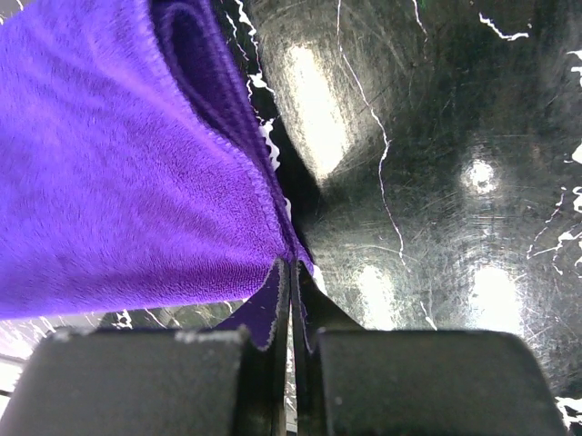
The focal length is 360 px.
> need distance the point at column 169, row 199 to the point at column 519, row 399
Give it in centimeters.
I get 16.2 centimeters.
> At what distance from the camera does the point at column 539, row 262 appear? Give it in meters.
Estimated at 0.129 meters.
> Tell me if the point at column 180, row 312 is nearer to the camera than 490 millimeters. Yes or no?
yes
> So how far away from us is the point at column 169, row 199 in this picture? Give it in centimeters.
Its depth is about 16.9 centimeters.
